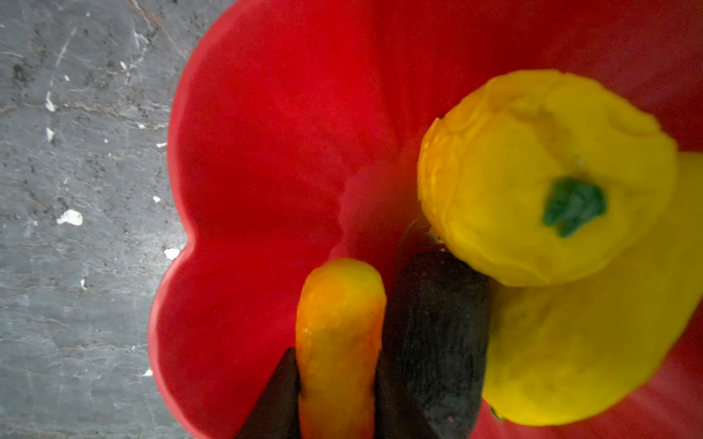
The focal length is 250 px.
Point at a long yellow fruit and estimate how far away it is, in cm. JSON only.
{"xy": [342, 297], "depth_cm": 7.4}
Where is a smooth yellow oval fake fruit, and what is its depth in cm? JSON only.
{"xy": [540, 127], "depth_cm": 6.2}
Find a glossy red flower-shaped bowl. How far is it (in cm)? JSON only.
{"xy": [316, 87], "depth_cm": 8.8}
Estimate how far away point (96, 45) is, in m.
0.111
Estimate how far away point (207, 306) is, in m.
0.091
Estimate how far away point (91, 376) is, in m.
0.143
